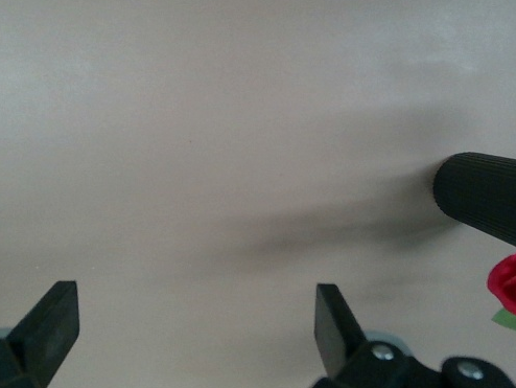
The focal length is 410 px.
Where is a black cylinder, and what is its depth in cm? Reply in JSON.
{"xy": [495, 200], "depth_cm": 43.2}
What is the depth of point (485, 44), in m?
0.550
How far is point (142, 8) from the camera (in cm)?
52.8
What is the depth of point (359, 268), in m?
0.572
